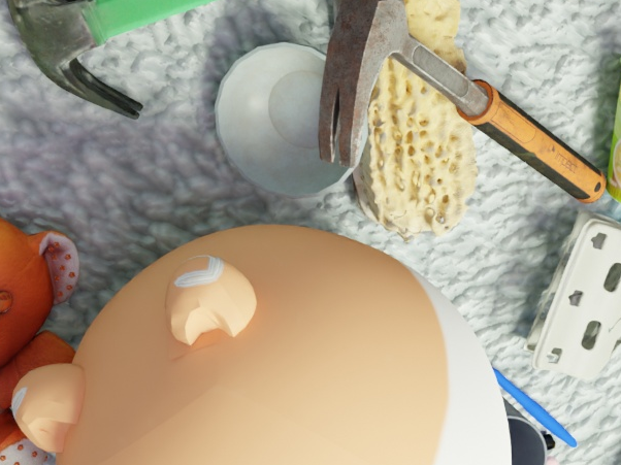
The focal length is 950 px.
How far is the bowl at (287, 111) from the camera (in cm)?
63.8
